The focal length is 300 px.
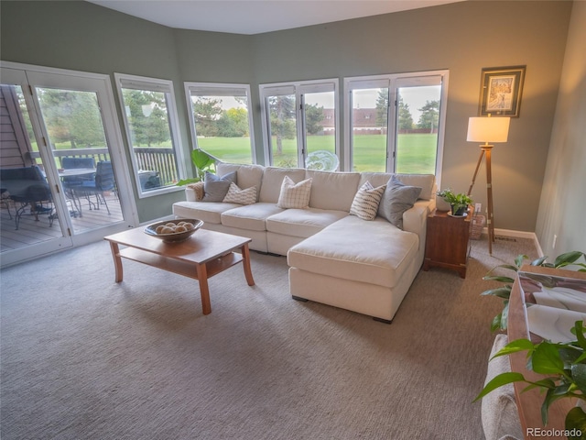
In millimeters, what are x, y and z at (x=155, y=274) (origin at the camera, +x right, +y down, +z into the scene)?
(-1448, 573, 3201)

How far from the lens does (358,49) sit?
4434 millimetres

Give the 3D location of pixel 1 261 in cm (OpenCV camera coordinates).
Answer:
(-329, 47, 343)

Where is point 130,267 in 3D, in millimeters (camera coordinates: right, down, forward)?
(-1816, 527, 3404)

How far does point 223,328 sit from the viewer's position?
225cm

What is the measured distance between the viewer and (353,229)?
277 cm

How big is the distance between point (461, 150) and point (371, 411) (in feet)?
11.9

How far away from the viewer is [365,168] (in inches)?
193

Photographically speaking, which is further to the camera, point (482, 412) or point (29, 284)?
point (29, 284)

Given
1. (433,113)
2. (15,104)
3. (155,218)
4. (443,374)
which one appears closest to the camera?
(443,374)

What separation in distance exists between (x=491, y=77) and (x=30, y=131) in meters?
5.45

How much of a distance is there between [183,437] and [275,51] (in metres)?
5.30

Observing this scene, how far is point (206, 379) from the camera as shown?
5.89 ft

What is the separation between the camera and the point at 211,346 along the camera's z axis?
206 cm

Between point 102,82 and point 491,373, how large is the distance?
199 inches

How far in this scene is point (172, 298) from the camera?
8.90 ft

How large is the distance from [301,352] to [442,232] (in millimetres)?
1768

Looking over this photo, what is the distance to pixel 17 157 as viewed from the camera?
344cm

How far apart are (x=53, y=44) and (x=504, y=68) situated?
5295 mm

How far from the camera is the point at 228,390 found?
1.71m

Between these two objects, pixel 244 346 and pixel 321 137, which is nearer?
pixel 244 346

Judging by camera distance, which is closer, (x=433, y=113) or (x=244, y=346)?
(x=244, y=346)

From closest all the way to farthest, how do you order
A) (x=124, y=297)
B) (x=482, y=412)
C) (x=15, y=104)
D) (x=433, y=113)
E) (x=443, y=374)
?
(x=482, y=412) → (x=443, y=374) → (x=124, y=297) → (x=15, y=104) → (x=433, y=113)
